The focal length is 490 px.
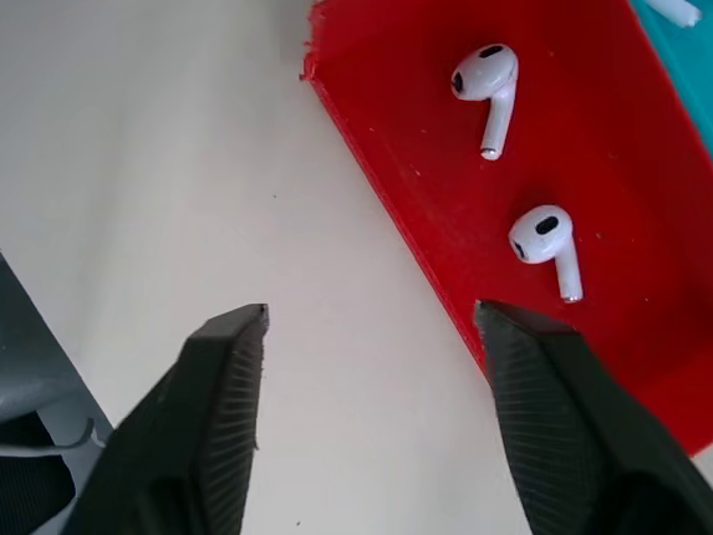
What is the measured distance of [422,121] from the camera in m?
0.208

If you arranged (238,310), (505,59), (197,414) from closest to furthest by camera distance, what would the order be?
1. (197,414)
2. (238,310)
3. (505,59)

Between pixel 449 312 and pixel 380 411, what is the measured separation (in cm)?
5.2

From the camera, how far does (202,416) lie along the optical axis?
0.064 meters

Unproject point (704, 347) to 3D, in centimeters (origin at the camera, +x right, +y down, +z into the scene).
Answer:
(15.5, 3.6, 21.7)

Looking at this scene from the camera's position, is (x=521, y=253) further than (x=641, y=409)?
Yes

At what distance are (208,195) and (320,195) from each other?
0.156 feet

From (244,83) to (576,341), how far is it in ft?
0.578

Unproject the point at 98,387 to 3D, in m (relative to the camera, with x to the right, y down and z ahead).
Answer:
(-0.112, 0.052, 0.209)

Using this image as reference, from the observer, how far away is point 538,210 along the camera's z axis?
0.674ft

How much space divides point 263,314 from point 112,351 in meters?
0.140

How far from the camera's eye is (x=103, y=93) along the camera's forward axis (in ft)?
0.670

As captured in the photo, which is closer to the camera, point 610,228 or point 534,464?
point 534,464

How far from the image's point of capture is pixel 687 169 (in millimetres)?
184

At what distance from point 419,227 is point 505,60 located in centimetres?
7.4

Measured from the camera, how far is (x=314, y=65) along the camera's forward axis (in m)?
0.200

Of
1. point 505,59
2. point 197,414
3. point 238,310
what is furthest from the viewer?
point 505,59

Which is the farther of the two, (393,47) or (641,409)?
(393,47)

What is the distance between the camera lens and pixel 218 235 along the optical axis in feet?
0.684

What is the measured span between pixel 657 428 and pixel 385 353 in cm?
15.0

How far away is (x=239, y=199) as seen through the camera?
0.208m

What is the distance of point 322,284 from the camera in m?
0.210

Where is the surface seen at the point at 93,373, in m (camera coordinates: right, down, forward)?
(-0.114, 0.046, 0.209)
